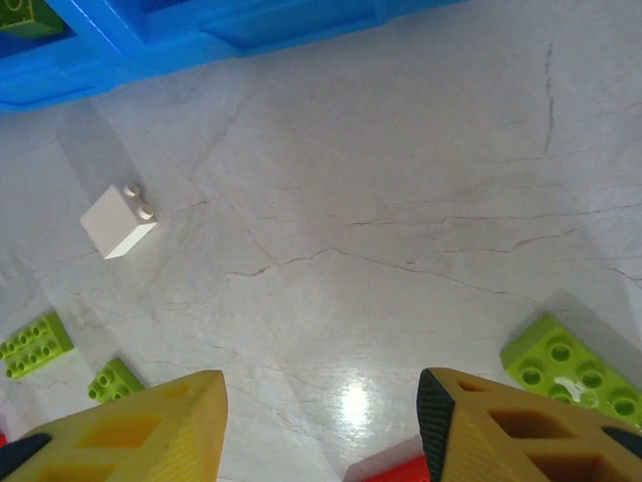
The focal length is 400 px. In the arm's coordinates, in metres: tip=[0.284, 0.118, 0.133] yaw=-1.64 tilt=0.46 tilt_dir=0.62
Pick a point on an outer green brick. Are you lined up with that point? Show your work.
Outer green brick: pixel (572, 367)
Going straight down, the gripper lands at: (390, 283)
Gap right in the image ≈ 0.080 m
Gap up in the image ≈ -0.029 m
Image right, in the arm's axes = (cos(yaw), sin(yaw)) = (cos(-1.64), sin(-1.64)) = (-0.069, -0.998)
Image up, in the arm's axes = (-sin(yaw), cos(yaw)) = (0.998, -0.069)
Move = gap right × image right + gap up × image up = 0.080 × (-0.069, -0.998) + (-0.029) × (0.998, -0.069) = (-0.034, -0.078) m
Target = tip + move = (0.284, 0.118) + (-0.034, -0.078) = (0.250, 0.040) m
Length of the move = √((-0.034)² + (-0.078)²) = 0.085 m
Lined up (within 0.02 m)? 0.085 ≥ 0.02, so no
